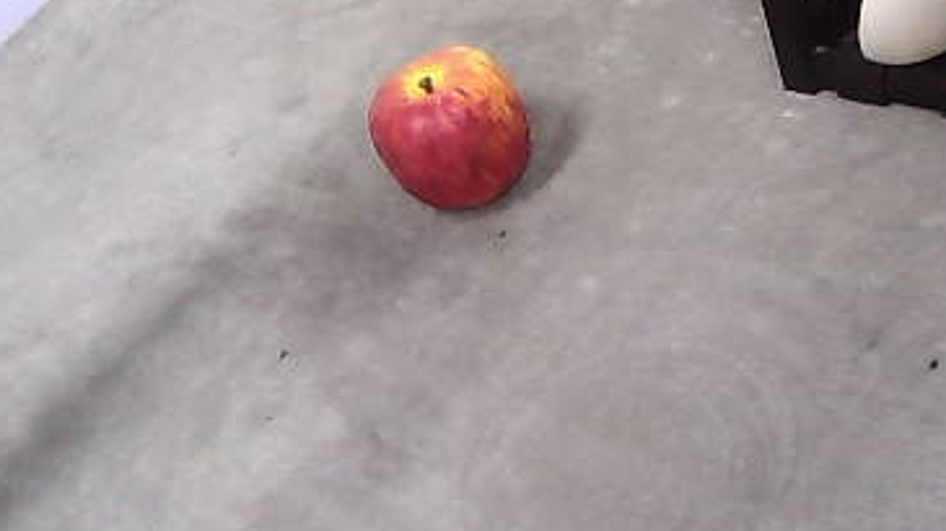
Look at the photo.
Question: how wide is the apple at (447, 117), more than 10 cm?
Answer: No.

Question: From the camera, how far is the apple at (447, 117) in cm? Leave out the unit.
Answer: 53.1

